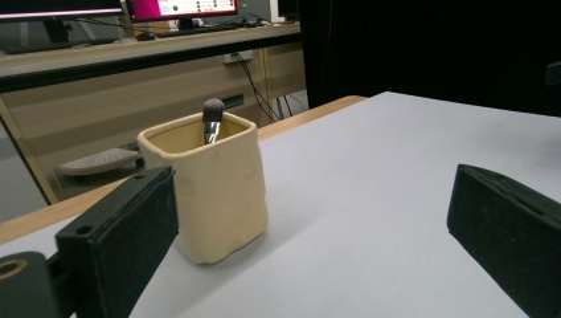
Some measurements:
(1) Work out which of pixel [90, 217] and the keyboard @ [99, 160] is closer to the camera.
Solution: pixel [90, 217]
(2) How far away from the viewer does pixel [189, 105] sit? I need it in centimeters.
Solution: about 149.4 cm
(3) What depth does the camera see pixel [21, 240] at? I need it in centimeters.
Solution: about 29.7 cm
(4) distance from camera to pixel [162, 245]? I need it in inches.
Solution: about 3.3 in
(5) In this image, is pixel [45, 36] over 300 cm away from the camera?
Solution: no
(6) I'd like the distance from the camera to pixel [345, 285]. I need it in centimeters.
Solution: about 22.1 cm
